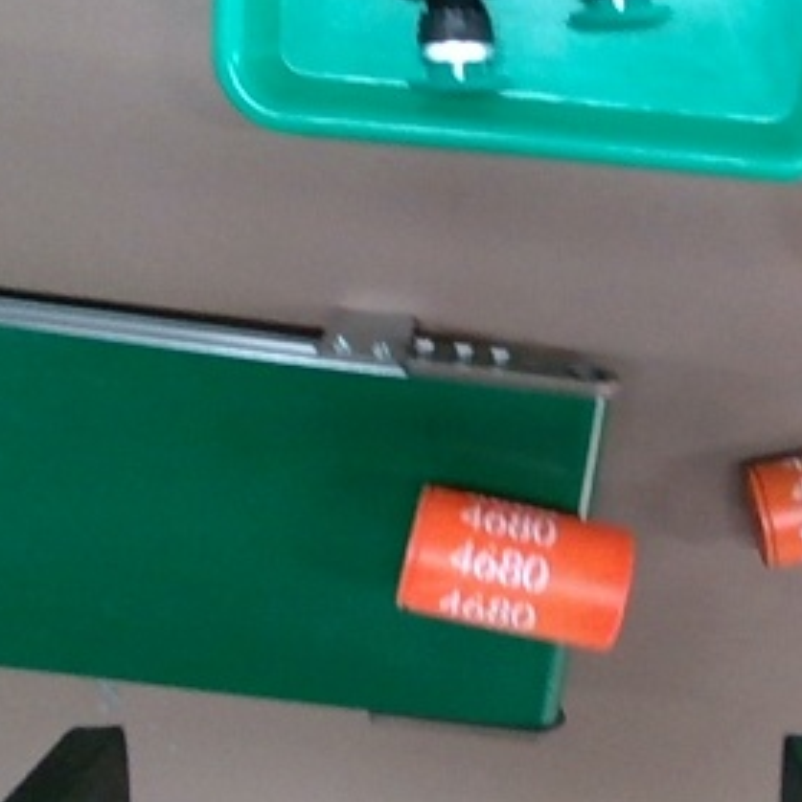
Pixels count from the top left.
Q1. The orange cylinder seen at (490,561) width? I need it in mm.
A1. My estimate is 48 millimetres.

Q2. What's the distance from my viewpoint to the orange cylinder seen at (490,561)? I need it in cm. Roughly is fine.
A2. Looks like 42 centimetres.

